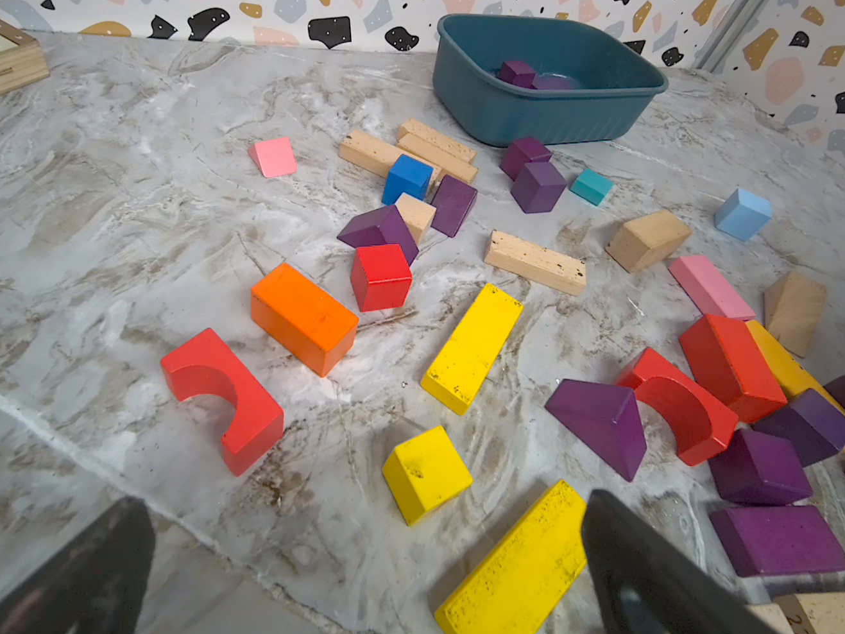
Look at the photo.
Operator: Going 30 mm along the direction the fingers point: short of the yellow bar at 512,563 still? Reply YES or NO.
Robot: YES
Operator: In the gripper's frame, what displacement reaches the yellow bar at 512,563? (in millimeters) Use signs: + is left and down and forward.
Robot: -63, 104, 51
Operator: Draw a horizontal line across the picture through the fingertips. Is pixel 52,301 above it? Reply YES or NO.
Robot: YES
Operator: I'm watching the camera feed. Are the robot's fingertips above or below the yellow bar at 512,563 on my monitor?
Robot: above
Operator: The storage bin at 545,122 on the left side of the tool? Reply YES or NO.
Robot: NO
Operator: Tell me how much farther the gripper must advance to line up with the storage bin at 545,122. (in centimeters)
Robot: 38.3
